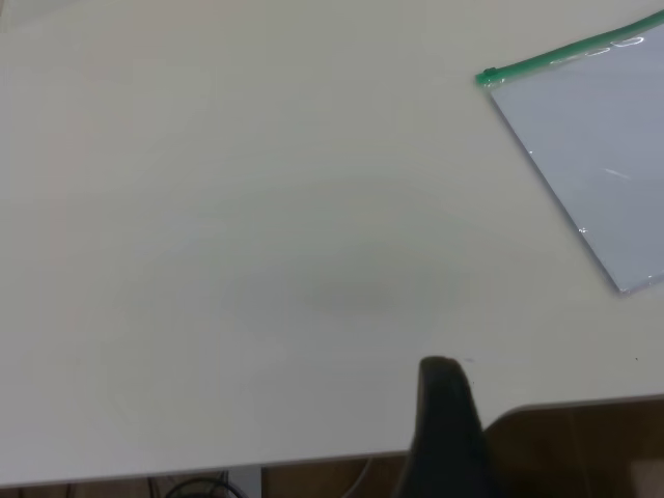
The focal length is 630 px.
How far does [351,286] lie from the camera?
1.650 ft

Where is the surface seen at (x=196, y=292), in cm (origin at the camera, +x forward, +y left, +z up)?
(50.6, 11.3, -2.8)

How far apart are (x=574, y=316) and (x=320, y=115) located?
27.7 centimetres

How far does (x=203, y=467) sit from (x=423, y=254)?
9.07 inches

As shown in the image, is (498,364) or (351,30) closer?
(498,364)

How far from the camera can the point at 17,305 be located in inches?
19.95

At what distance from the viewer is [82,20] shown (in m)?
0.637

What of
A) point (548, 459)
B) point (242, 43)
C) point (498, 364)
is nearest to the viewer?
point (498, 364)

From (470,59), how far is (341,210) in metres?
0.198

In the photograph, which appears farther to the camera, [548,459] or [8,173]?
[548,459]

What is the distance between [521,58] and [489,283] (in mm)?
231

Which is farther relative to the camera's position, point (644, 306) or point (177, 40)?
point (177, 40)

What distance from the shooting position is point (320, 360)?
0.477 meters

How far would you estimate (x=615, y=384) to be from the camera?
0.463m

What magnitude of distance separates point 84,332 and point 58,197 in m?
0.129

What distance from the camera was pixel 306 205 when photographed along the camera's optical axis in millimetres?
536

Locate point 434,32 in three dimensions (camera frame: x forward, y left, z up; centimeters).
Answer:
(61.3, -9.1, 21.5)

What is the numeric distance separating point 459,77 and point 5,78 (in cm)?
42.7

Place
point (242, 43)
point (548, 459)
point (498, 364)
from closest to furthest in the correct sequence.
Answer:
point (498, 364), point (242, 43), point (548, 459)

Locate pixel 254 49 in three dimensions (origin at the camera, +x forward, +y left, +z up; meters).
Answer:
(0.612, 0.081, 0.199)

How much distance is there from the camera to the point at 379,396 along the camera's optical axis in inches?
18.18

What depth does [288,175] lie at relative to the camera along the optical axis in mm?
550

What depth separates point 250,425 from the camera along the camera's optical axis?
1.500 ft
